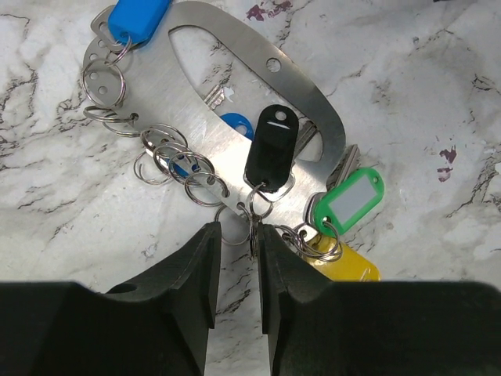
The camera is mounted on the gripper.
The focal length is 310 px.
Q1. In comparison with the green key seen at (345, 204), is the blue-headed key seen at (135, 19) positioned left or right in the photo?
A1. left

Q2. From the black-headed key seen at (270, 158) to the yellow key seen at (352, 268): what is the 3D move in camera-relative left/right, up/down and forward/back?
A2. right 0.046 metres, down 0.059 metres and forward 0.011 metres

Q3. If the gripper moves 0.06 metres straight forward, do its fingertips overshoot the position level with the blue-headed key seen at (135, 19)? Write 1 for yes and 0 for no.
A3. 0

